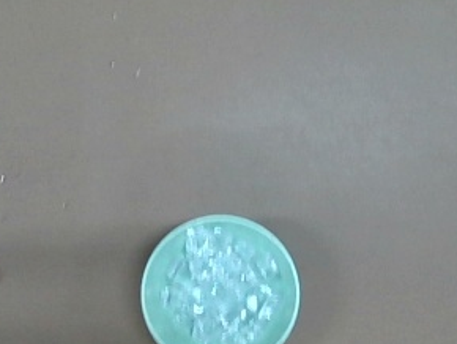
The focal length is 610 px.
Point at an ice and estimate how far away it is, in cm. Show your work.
Position in the image: (221, 287)
Edge pixels: (195, 342), (245, 241)
Span in pixels = sqrt((245 - 195)**2 + (342 - 241)**2) = 113 px
Real span ~ 10.0 cm
Depth = focal length * real span / span in pixels = 610 * 10.0 / 113 = 54.0 cm
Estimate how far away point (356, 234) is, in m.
0.559
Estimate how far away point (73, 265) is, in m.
0.562
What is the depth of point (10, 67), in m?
0.537
